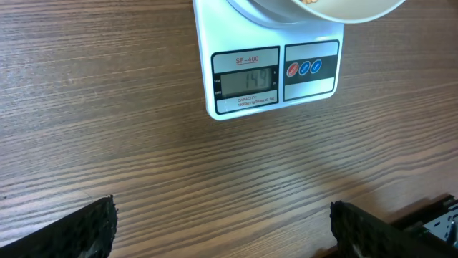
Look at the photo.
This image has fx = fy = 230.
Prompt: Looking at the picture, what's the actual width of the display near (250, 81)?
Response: Around 1.8 centimeters.

